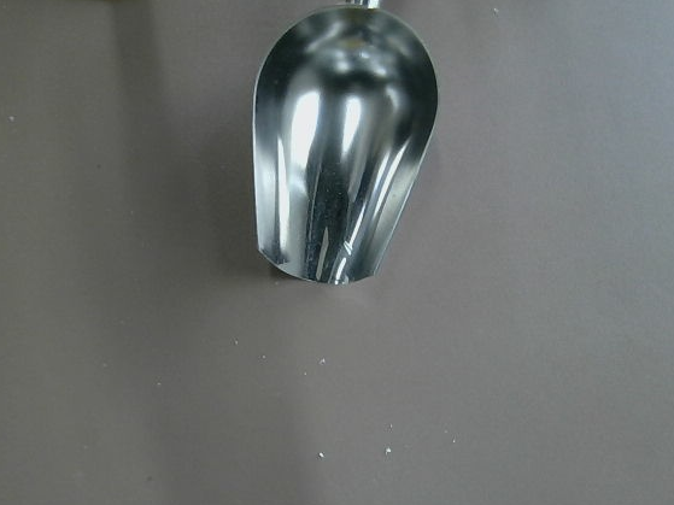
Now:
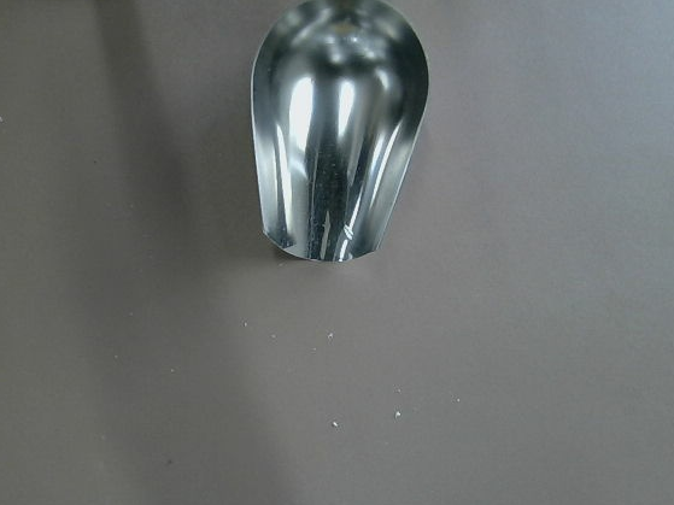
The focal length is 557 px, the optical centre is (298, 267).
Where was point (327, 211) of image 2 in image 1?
[326, 230]
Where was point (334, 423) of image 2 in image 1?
[321, 454]
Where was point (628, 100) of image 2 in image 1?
[659, 133]
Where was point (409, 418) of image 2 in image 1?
[400, 456]
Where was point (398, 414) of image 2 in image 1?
[388, 450]
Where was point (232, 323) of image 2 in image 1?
[222, 340]
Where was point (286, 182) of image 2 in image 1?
[284, 197]
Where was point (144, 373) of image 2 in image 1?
[129, 383]
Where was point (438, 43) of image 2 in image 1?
[455, 64]
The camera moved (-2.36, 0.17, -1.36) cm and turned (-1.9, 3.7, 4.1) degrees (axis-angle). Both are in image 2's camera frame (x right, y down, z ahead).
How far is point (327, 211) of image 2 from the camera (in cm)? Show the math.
Match in image 1: (326, 230)
Lens distortion: small
Without the rotation = (326, 230) rotated by (1.9, -3.7, -4.1) degrees = (287, 211)
Disparity in x = 287 - 327 = -40 px
Pixels from centre = 287 - 298 = -11 px
Depth = (focal length · move right - pixels from centre · move ahead) / disparity = (557 · (-2.36) - (-11) · (-1.36)) / (-40) = (-1314.52 - 14.96) / (-40) = -1329.48 / (-40) = 33.2 cm
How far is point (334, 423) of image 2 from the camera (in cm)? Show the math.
Match in image 1: (321, 454)
Lens distortion: small
Without the rotation = (321, 454) rotated by (1.9, -3.7, -4.1) degrees = (297, 433)
Disparity in x = 297 - 334 = -37 px
Pixels from centre = 297 - 298 = -1 px
Depth = (focal length · move right - pixels from centre · move ahead) / disparity = (557 · (-2.36) - (-1) · (-1.36)) / (-37) = (-1314.52 - 1.36) / (-37) = -1315.88 / (-37) = 35.6 cm
